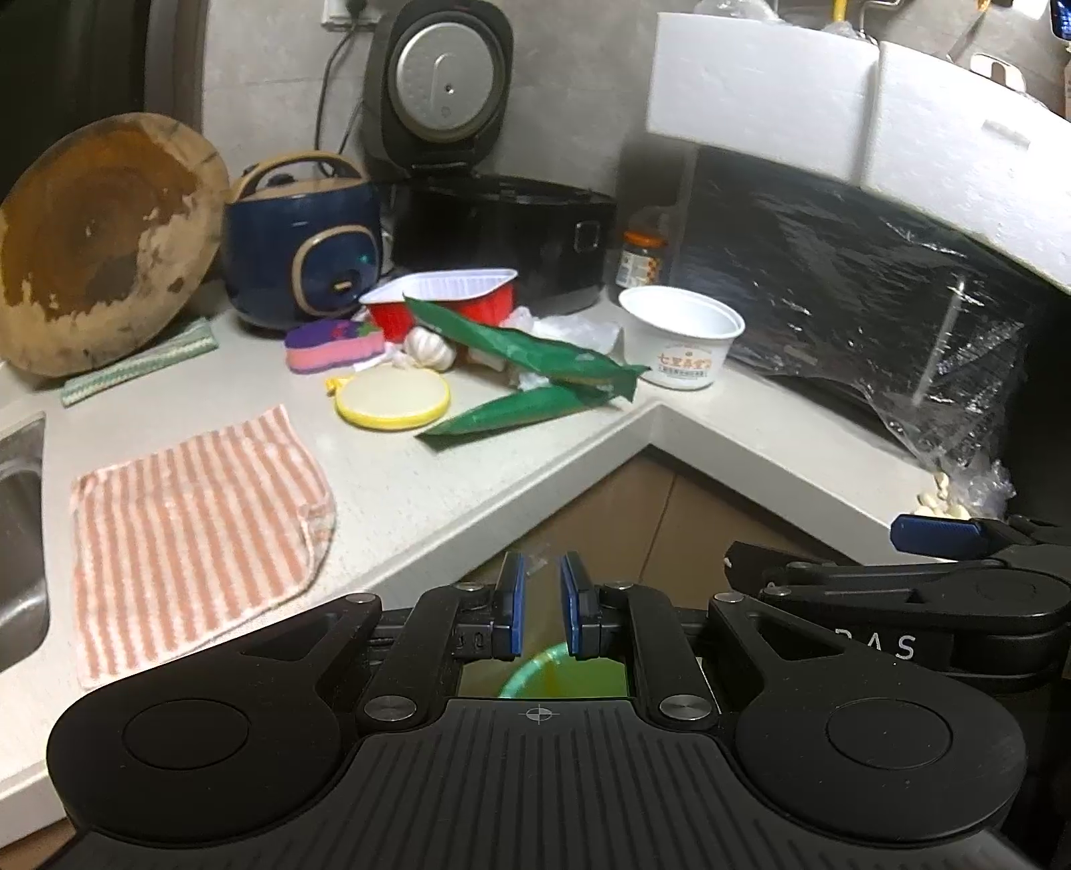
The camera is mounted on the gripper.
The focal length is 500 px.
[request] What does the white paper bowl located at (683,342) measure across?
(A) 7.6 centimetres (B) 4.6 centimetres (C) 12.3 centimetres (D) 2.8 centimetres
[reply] (C)
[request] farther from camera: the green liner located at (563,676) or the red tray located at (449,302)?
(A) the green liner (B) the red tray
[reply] (A)
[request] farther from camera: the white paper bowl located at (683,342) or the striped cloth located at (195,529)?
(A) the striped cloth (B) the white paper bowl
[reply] (B)
